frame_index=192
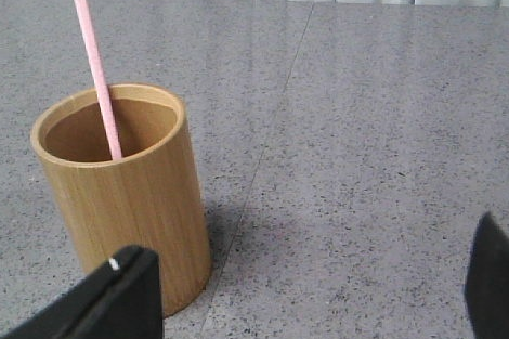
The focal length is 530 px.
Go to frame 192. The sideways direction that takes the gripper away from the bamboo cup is right.
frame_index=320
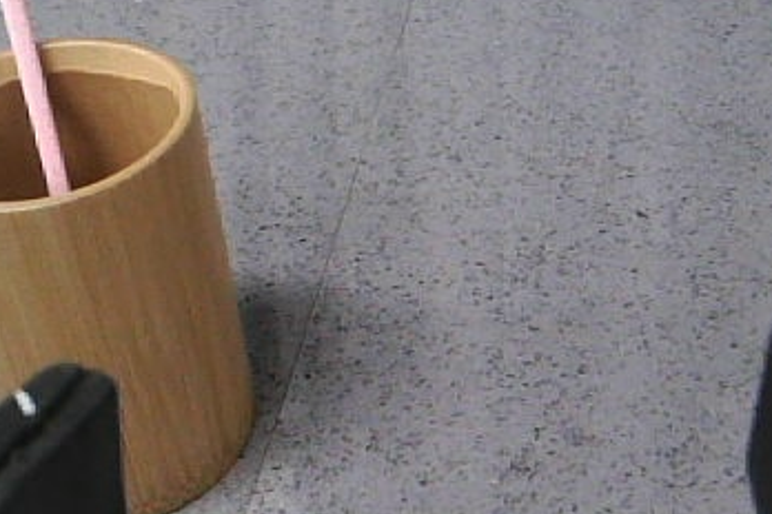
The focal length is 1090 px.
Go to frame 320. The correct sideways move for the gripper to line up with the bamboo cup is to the left.
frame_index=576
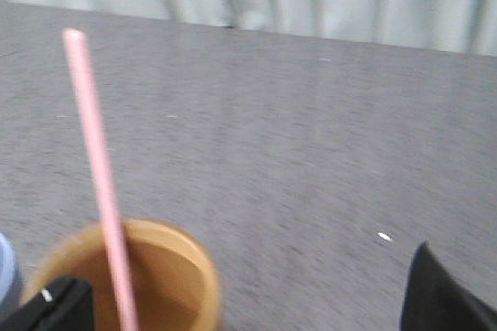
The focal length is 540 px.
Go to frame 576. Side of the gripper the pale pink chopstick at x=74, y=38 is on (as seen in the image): left
